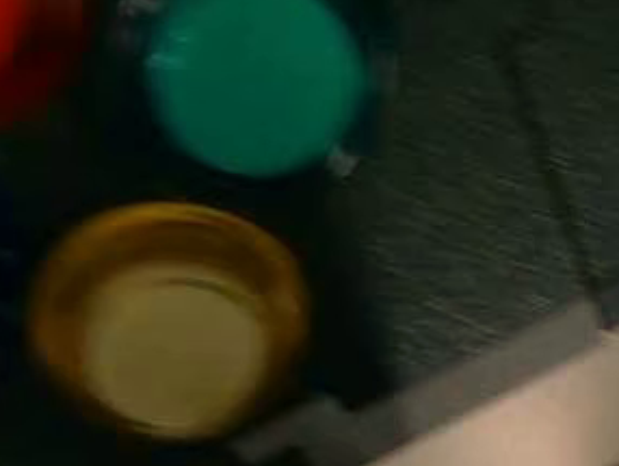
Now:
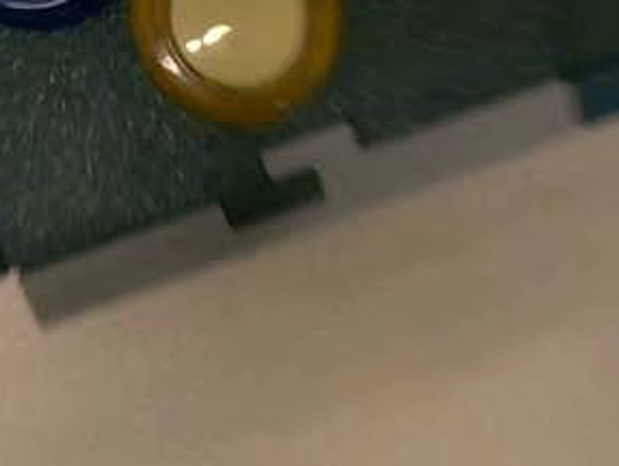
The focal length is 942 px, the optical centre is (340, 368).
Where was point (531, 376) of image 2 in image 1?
out of view
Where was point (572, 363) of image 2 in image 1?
out of view
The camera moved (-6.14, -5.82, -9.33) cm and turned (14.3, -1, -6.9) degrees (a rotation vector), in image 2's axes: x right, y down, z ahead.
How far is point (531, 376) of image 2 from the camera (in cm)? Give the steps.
Same point in image 1: out of view, so can't triangulate
Depth ≈ 28.4 cm
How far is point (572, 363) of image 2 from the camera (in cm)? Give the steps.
Same point in image 1: out of view, so can't triangulate
Depth ≈ 28.4 cm
